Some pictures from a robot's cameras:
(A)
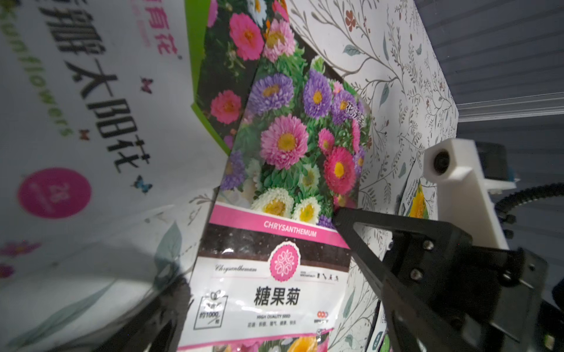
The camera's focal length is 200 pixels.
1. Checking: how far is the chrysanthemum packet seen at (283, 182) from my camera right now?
About 132 millimeters
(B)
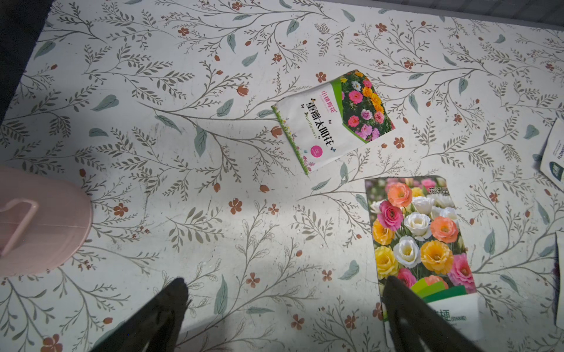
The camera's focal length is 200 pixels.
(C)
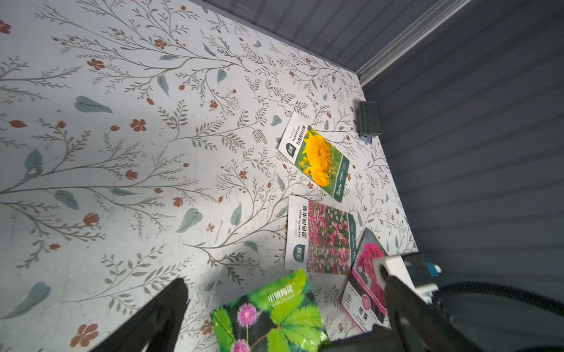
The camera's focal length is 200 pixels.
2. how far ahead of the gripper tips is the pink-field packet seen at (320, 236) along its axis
About 208 millimeters
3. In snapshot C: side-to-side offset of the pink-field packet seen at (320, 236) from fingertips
70 millimeters to the right
